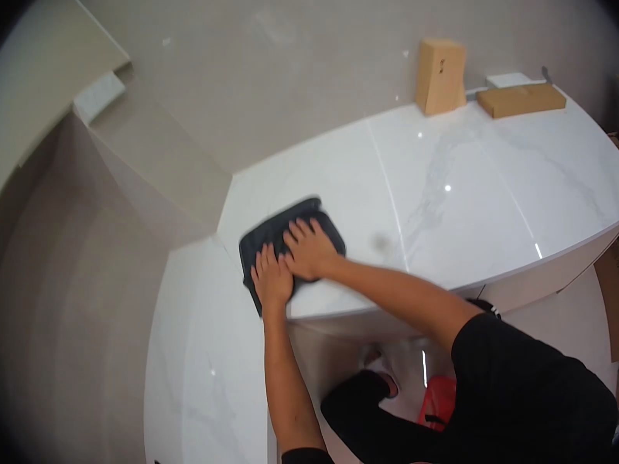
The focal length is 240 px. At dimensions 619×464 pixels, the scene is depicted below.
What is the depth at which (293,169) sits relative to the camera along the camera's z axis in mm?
740

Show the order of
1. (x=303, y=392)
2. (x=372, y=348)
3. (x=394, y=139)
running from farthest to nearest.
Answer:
(x=372, y=348) → (x=394, y=139) → (x=303, y=392)

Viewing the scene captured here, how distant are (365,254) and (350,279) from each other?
9.0 cm

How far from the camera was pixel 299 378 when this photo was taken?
0.360m

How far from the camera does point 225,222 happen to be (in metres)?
0.758

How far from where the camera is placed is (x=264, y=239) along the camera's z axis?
2.023ft

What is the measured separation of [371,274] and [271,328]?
0.694ft

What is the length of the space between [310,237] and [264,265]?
5.02 inches

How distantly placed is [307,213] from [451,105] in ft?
1.739

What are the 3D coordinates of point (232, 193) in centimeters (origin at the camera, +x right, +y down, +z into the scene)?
(-28.2, -14.1, 83.7)

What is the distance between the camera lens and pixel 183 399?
1.529 feet

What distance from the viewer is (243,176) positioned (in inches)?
34.18

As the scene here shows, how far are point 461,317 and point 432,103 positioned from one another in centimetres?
58.1

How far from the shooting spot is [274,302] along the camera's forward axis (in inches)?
17.57

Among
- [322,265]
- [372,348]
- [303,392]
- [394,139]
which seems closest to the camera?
[303,392]

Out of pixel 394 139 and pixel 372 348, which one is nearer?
pixel 394 139

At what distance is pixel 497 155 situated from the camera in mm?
409

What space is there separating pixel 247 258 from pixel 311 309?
24.6 centimetres

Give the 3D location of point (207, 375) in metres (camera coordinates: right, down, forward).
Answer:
(-0.259, 0.361, 0.479)

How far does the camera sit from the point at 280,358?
37.6 cm

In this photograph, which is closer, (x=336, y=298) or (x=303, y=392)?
(x=303, y=392)

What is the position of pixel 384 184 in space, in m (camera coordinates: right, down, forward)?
(0.176, -0.111, 0.533)
